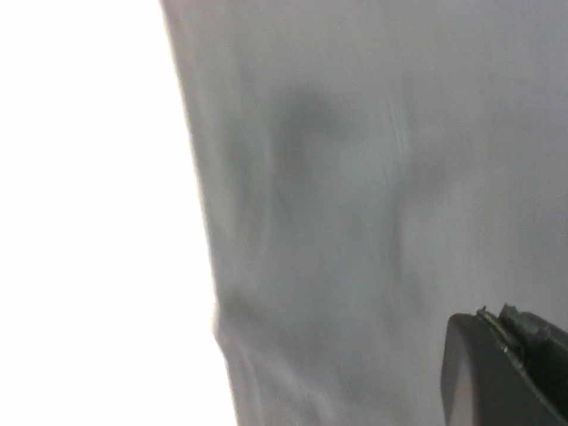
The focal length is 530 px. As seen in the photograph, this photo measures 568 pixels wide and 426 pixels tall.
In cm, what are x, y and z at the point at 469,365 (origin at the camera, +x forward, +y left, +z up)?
(9.5, -3.3, -2.7)

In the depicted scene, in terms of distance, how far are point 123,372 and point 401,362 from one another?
10.6cm

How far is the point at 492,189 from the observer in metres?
0.197

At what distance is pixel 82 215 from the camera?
192 millimetres

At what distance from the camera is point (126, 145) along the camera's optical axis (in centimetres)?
18.9

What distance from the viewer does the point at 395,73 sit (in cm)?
18.8

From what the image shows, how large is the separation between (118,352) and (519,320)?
0.147 m

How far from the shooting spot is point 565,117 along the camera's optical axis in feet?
0.642

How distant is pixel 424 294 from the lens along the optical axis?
202 millimetres

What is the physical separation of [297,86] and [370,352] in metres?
0.104

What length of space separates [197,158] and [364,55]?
0.225 feet

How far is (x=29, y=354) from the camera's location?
0.198 meters

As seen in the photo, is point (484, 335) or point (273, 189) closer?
point (484, 335)

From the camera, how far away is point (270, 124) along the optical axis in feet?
0.621

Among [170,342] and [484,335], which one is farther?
[170,342]

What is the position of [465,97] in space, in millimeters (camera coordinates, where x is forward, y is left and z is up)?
(191, -65, 41)

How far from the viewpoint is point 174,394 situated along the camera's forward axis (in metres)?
0.204

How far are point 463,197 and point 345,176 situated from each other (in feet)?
0.146

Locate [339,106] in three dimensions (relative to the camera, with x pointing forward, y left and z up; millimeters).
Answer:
(189, -20, 38)

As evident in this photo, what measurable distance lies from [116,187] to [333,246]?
0.267 feet
